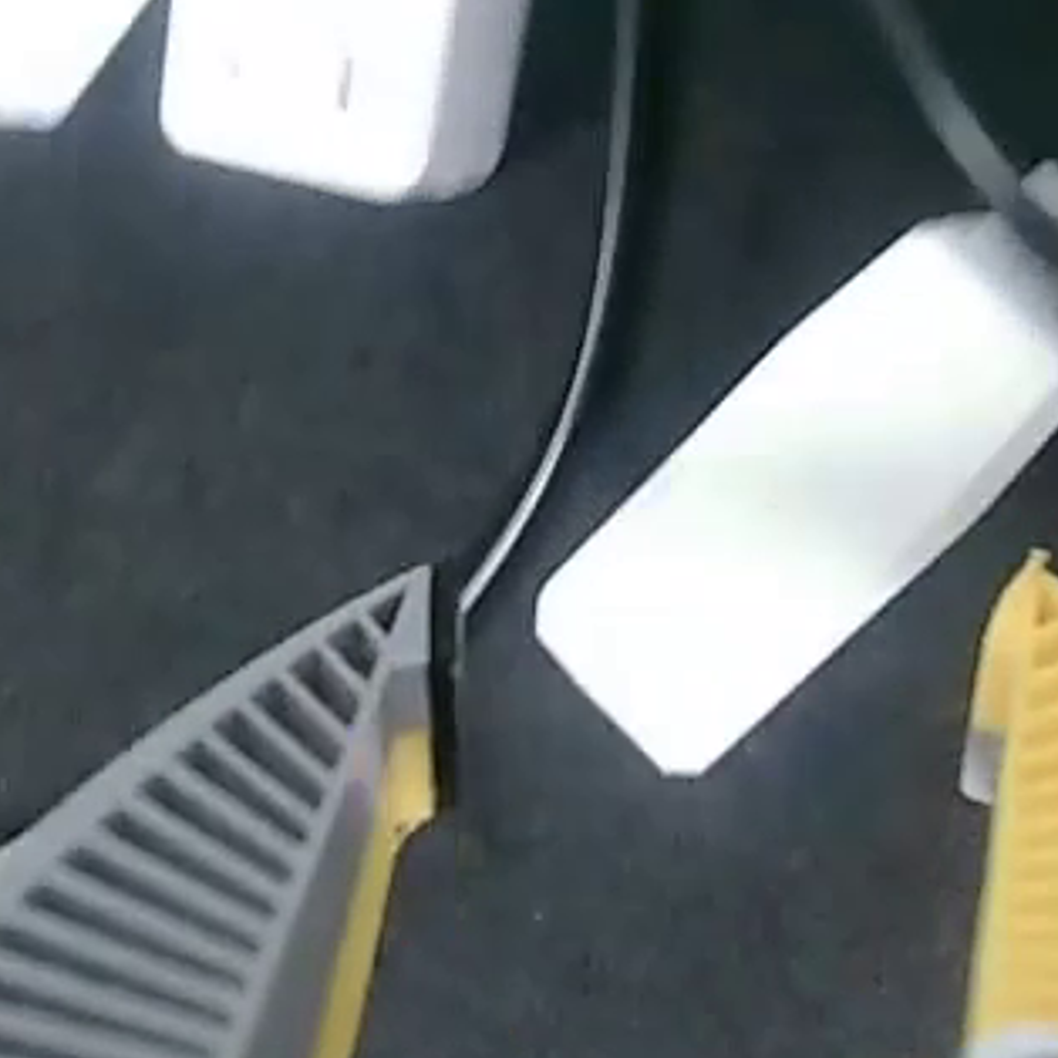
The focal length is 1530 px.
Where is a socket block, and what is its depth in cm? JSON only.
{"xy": [813, 466], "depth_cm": 12.5}
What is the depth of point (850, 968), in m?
0.161
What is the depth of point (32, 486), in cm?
18.8
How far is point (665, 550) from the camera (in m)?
0.131
